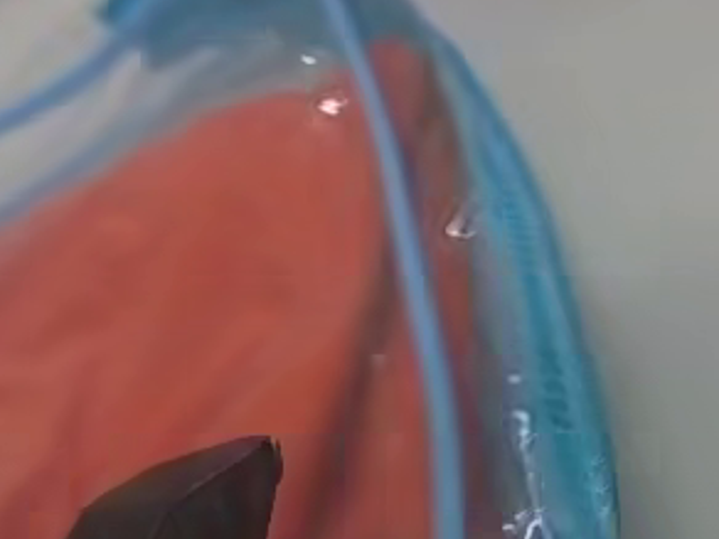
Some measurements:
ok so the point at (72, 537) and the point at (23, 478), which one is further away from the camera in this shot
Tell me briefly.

The point at (23, 478), by depth.

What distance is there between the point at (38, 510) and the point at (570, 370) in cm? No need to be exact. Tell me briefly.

approx 9 centimeters

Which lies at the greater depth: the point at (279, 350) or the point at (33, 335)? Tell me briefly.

The point at (33, 335) lies farther out.

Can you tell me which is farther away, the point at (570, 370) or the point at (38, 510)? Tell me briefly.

The point at (38, 510) sits farther back.

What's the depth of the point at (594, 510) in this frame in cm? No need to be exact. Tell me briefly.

Somewhere near 10 centimeters.

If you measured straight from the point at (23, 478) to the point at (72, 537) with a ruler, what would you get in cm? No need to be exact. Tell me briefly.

That's roughly 9 centimeters.

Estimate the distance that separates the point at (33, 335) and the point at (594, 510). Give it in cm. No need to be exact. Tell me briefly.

That's roughly 11 centimeters.

